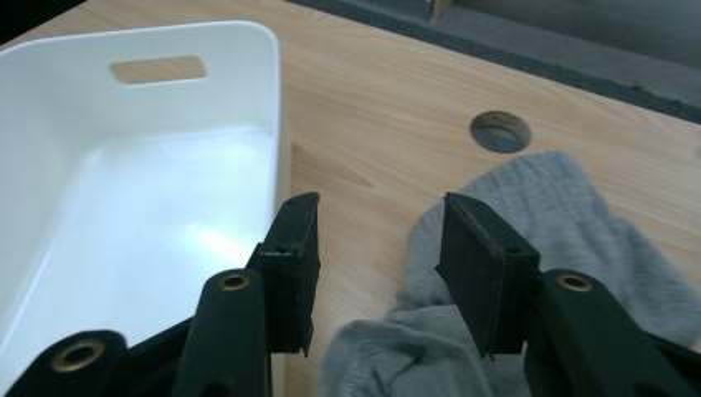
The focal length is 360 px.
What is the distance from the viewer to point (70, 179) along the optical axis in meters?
0.296

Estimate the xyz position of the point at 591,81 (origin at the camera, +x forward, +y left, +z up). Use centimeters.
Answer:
(118.5, -80.3, 38.6)

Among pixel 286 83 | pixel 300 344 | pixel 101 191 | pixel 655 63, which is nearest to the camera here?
pixel 300 344

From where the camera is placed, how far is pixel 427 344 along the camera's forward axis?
0.143 m

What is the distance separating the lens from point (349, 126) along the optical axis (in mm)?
313

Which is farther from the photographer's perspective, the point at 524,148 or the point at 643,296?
the point at 524,148

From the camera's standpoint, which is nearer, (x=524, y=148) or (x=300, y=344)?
(x=300, y=344)

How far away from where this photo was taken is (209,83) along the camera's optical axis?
27.7 cm

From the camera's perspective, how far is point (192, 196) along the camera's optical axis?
28.1 centimetres

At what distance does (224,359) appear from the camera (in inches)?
1.96

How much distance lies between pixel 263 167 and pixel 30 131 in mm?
169

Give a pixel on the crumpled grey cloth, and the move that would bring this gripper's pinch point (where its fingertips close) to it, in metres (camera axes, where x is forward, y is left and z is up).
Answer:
[571, 240], offset (0.037, -0.084, -0.011)

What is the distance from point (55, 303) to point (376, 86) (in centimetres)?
30.1

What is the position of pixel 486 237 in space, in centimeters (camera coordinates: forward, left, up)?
(7.8, -3.0, -0.9)

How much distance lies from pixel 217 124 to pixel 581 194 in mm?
276

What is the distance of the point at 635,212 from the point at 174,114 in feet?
1.188

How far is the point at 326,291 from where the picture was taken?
0.231 m

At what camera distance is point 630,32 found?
1311mm
